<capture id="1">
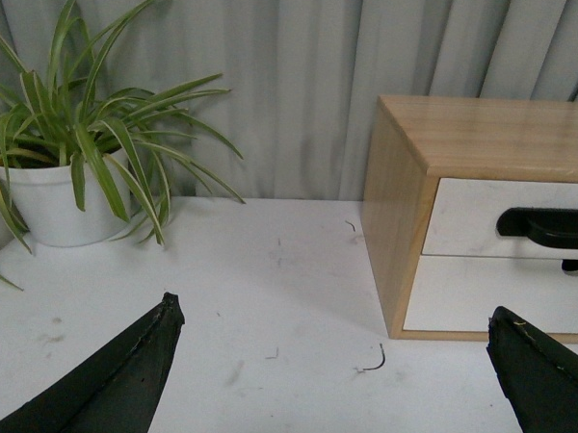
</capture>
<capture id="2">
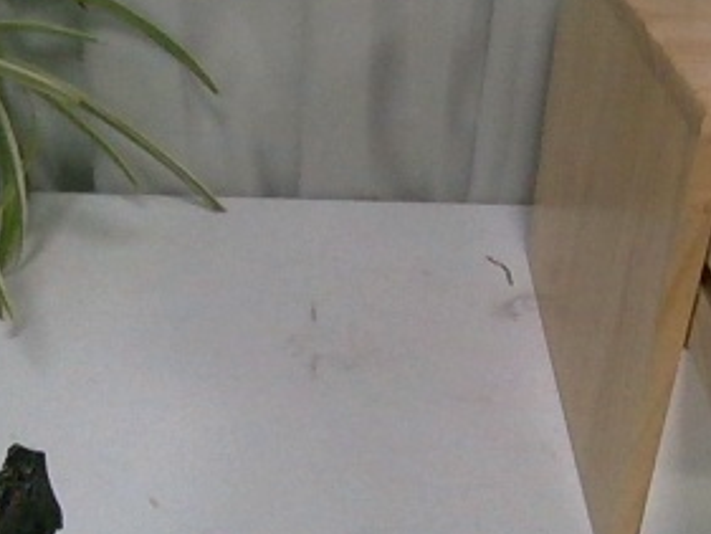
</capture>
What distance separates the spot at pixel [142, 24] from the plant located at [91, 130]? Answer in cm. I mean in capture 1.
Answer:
19.0
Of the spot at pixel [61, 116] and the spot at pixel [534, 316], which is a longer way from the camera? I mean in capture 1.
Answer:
spot at pixel [61, 116]
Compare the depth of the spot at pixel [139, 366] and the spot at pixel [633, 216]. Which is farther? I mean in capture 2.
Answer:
spot at pixel [139, 366]
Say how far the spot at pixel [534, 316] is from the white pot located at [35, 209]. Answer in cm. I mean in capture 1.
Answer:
61.9
